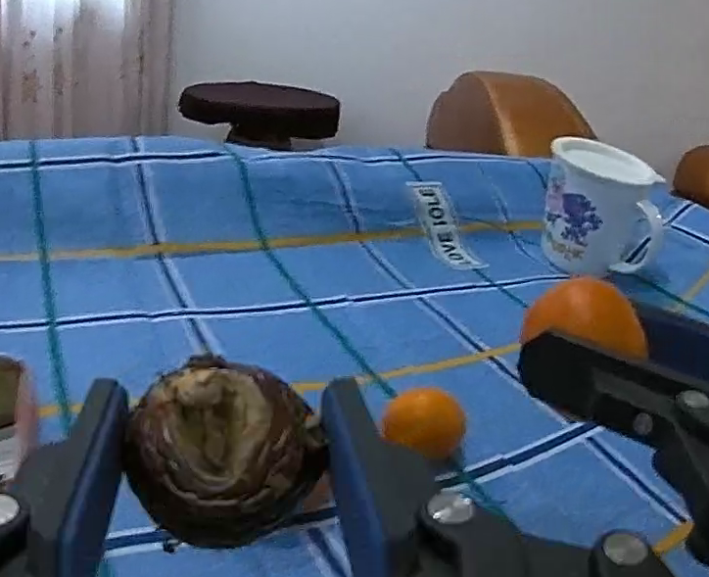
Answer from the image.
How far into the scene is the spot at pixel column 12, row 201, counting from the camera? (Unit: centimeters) Somewhere near 35.8 cm.
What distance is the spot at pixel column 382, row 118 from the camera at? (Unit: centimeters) Approximately 250.6 cm.
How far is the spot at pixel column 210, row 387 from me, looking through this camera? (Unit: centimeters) Roughly 10.8 cm from the viewpoint.
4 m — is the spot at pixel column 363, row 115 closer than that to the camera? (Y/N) Y
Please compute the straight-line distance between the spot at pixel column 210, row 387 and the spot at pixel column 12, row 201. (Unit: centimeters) approx 33.3 cm
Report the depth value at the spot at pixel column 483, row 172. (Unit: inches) 21.2 in, roughly.
